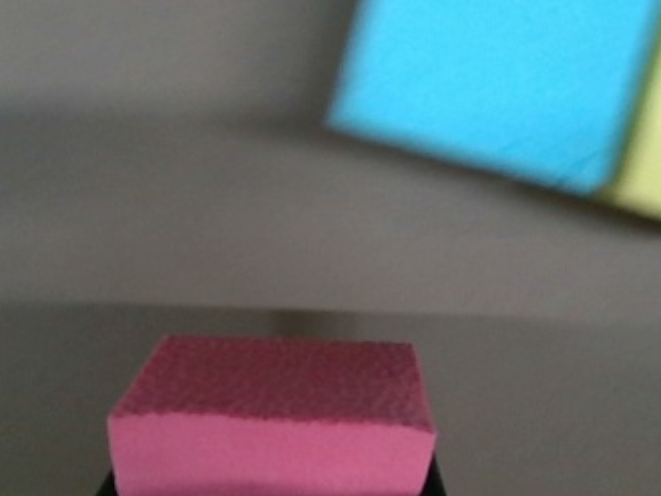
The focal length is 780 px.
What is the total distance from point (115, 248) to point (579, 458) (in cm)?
15.4

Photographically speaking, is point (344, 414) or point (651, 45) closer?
point (344, 414)

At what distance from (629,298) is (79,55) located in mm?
176

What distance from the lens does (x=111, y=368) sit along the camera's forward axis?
0.234m

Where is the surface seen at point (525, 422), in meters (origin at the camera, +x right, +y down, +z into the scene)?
(0.059, 0.053, 0.241)

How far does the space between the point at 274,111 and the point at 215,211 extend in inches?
1.33

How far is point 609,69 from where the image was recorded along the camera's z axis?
0.164 metres

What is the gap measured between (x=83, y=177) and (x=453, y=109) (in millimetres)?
114

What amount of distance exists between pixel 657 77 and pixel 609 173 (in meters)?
0.023

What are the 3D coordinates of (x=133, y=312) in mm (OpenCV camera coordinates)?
(-58, 19, 231)

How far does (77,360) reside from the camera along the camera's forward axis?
233 mm

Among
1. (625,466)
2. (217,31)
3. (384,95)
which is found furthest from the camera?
(625,466)

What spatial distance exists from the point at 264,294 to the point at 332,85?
0.064m

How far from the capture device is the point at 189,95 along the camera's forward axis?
22.0 centimetres

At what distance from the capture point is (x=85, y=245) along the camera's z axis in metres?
0.227

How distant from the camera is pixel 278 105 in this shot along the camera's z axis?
0.725 feet

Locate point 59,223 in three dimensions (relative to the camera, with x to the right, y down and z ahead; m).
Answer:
(-0.079, -0.007, 0.226)

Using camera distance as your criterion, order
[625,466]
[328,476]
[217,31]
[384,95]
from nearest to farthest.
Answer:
[328,476] → [384,95] → [217,31] → [625,466]

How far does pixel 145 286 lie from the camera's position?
230 mm

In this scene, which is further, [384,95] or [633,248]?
[633,248]

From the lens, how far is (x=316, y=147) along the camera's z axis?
22.4cm

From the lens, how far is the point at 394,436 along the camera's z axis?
0.125 meters

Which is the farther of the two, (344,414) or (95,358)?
(95,358)
